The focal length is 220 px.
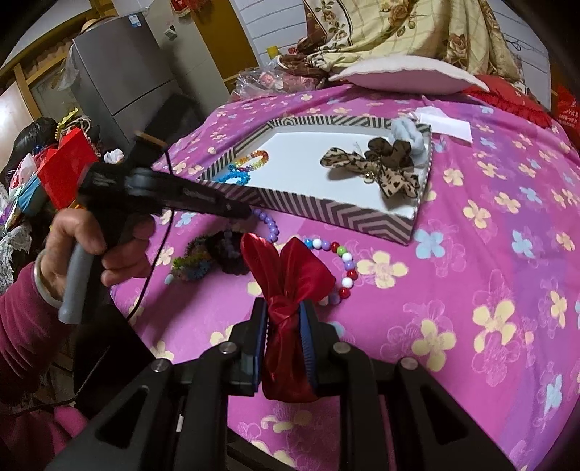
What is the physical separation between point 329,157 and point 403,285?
187 mm

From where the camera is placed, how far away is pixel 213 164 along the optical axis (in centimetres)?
36.3

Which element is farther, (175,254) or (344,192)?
(175,254)

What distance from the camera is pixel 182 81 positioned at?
1.330 meters

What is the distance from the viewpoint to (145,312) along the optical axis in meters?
0.246

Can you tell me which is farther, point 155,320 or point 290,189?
point 290,189

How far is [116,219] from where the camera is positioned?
0.472ft

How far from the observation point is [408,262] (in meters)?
0.179

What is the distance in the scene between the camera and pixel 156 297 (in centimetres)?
25.6

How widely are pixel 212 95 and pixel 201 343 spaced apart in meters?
1.858

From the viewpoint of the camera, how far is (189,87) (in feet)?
4.551

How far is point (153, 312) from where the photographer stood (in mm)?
241

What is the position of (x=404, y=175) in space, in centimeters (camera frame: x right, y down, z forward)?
(14.2, -8.3, 21.6)

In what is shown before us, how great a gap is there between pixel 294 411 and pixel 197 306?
148 mm

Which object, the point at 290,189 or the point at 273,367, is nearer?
the point at 273,367

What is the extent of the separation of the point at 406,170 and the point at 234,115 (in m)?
0.699

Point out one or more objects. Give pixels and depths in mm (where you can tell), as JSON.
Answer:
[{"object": "red bow", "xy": [290, 275], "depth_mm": 134}, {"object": "pink floral cloth", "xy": [489, 253]}]

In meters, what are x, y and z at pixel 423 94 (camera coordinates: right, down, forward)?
(0.398, -0.425, 0.403)
